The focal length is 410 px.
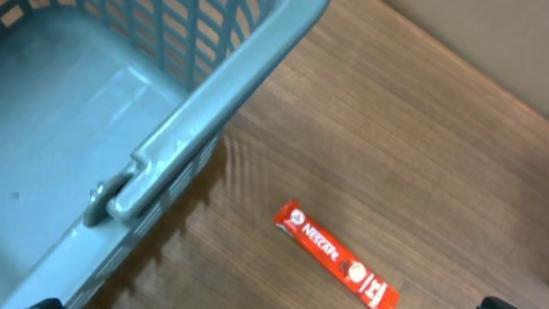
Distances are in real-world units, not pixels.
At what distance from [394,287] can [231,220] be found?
0.186 metres

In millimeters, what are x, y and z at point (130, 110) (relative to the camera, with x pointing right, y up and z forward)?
(-143, 43, 407)

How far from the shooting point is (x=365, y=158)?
1.520 feet

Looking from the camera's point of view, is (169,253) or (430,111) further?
(430,111)

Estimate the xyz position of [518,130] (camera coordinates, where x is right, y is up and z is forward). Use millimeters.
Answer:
(305, 30, 507)

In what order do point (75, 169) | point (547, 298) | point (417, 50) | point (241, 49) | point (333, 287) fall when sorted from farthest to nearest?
1. point (417, 50)
2. point (547, 298)
3. point (333, 287)
4. point (75, 169)
5. point (241, 49)

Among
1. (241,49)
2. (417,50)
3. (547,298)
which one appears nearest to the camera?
(241,49)

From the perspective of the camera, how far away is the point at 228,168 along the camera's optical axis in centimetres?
43.5

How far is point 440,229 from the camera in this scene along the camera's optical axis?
45.1cm

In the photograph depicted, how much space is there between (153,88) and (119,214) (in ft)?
1.017

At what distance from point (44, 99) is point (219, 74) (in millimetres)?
322

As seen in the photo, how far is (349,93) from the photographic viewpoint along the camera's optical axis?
48.6 cm

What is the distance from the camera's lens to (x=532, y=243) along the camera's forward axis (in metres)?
0.463

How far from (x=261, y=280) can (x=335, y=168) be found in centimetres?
14.7

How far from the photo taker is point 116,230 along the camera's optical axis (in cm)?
13.6

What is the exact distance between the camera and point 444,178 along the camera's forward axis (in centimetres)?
47.1

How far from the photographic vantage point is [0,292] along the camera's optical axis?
1.119 ft

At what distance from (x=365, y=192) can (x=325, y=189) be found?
4.6cm

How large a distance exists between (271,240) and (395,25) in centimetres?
31.7

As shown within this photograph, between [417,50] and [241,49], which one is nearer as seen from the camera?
[241,49]

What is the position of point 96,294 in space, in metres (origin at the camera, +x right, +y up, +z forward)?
(-0.168, -0.133, 0.376)

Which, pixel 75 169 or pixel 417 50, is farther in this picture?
pixel 417 50

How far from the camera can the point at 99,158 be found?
15.28 inches
